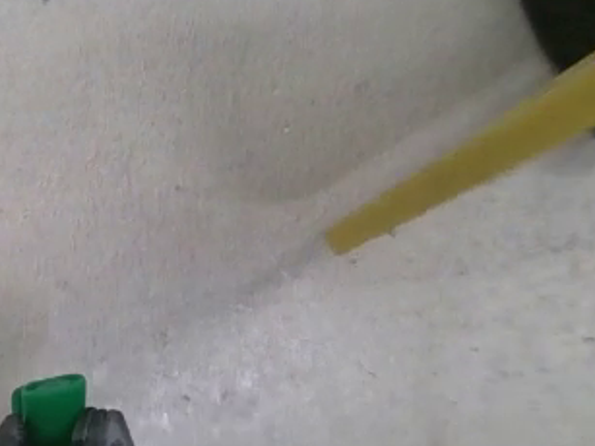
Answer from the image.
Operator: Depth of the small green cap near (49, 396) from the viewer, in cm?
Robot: 13.4 cm
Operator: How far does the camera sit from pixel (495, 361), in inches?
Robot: 8.9 in
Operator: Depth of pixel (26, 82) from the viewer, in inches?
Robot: 6.6 in
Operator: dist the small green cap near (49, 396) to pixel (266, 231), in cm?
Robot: 7.3 cm
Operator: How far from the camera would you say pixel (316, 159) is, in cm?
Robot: 19.8 cm
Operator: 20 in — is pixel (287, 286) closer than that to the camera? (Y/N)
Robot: Y
